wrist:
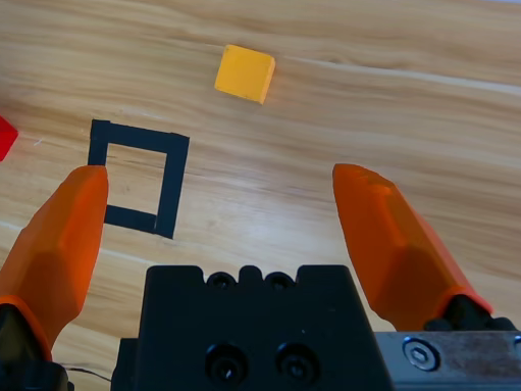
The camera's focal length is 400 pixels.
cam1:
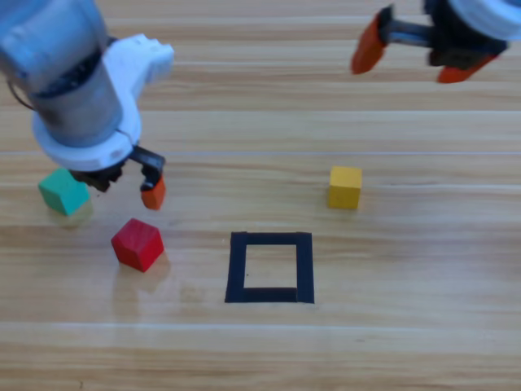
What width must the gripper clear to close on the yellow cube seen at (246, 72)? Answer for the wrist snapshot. Approx. 43 millimeters
